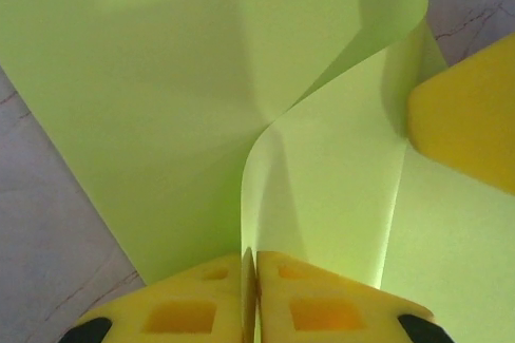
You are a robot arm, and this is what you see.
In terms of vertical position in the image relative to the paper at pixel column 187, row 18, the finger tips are further down.
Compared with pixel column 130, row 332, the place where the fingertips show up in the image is higher.
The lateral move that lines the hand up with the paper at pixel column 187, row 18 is 1.4 centimetres to the left.
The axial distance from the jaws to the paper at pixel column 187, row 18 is 2.0 centimetres.
